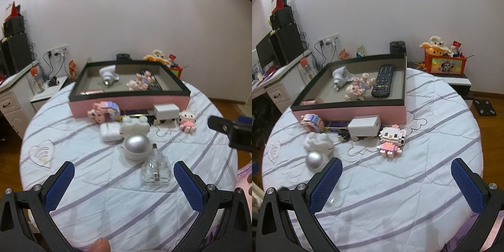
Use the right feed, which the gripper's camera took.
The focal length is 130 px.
Input: Distance from camera: which is greater, the pink box at column 347, row 105 or the orange toy bin at column 444, row 65?
Output: The orange toy bin
Input: How long is the white adapter at column 364, row 128 at its longest point? No need to be exact.
Output: About 61 millimeters
Input: Between the pink box at column 347, row 105 and the orange toy bin at column 444, row 65, what's the distance? No need to be exact.
Output: About 925 millimeters
